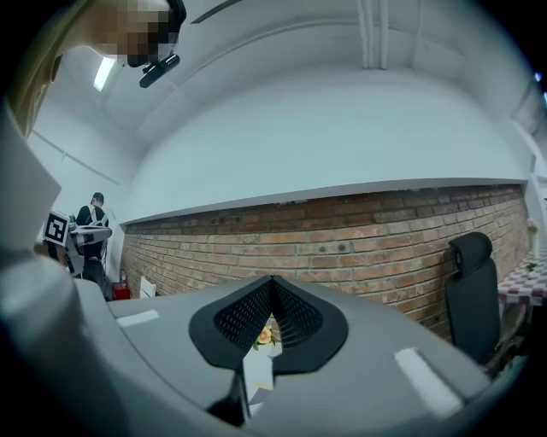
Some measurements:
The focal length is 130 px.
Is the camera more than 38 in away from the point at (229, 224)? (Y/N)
N
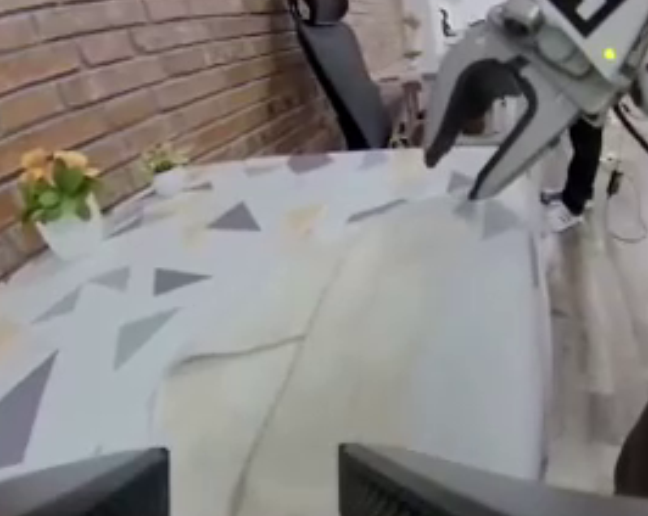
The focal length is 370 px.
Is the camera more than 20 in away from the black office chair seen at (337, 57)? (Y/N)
Y
